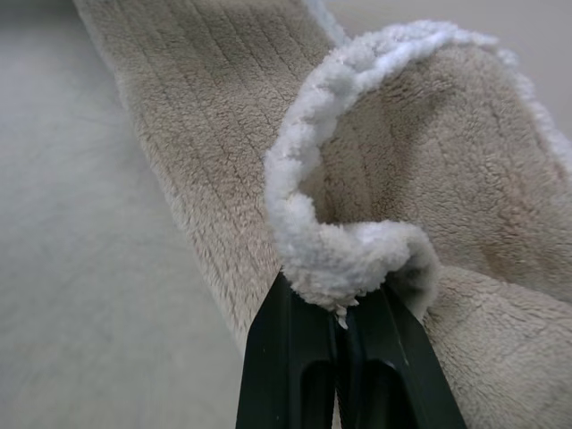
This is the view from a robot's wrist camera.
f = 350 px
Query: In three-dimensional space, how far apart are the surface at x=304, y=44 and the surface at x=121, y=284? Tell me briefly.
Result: About 124 mm apart.
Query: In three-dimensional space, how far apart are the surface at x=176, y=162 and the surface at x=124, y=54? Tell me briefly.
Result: About 59 mm apart.
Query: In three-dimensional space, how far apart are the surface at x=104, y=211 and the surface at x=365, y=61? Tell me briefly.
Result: About 117 mm apart.
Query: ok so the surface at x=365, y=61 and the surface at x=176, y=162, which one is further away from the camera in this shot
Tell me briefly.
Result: Probably the surface at x=176, y=162.
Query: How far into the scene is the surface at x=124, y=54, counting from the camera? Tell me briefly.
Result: The surface at x=124, y=54 sits about 142 mm away.
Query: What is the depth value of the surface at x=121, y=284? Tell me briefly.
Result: Maybe 130 mm.
